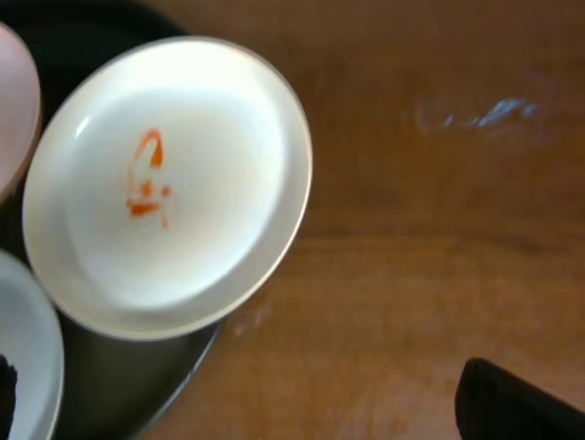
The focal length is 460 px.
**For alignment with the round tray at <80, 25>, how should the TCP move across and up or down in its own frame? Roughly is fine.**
12 centimeters left, 5 centimeters up.

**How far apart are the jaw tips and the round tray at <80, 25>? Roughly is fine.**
About 35 centimeters.

